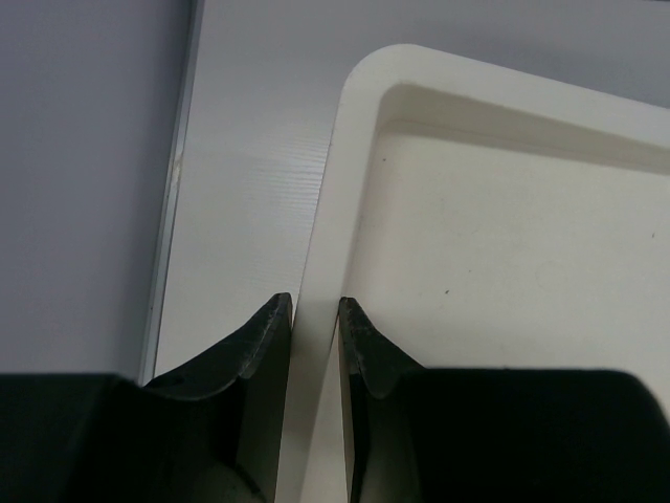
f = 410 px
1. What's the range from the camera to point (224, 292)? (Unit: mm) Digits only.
428
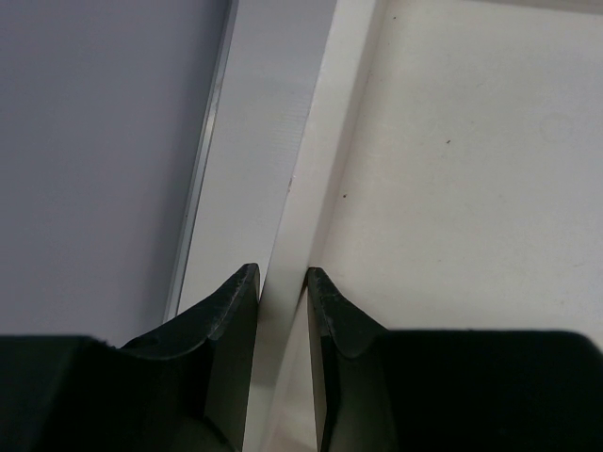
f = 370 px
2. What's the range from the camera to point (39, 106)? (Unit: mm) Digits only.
259
